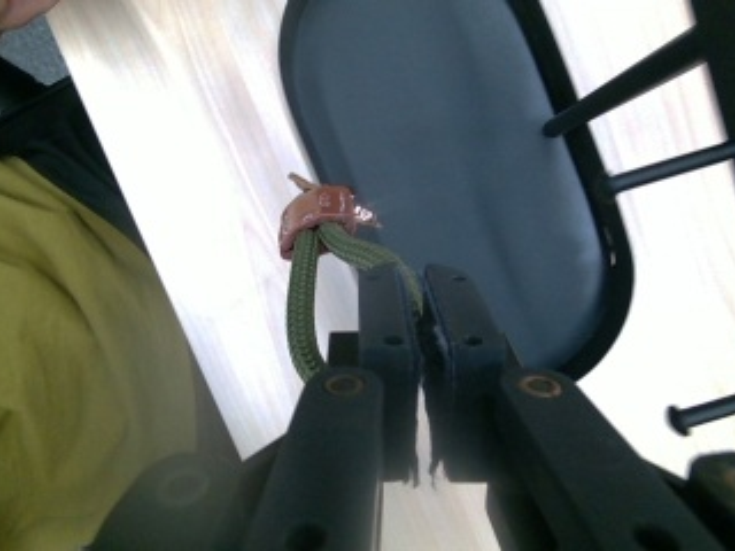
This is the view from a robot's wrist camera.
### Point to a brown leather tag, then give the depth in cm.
(325, 212), 14.7 centimetres

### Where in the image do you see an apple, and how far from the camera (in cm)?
Can't see any apple.

